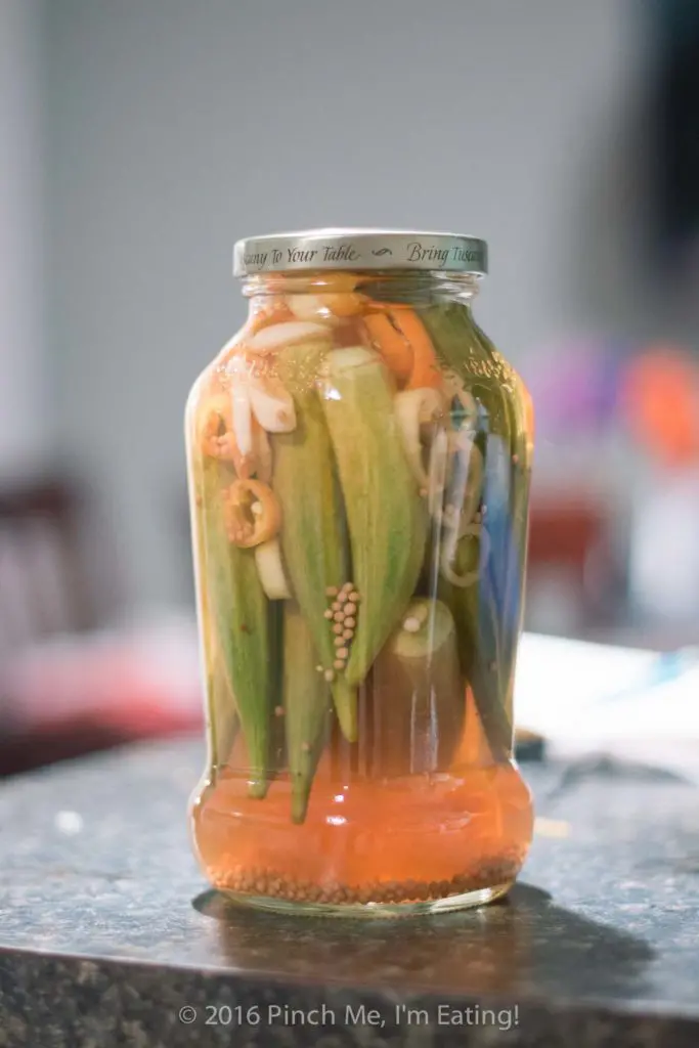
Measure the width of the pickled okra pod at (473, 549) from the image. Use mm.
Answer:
~17 mm.
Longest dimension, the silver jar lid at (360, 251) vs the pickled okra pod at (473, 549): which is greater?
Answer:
The pickled okra pod.
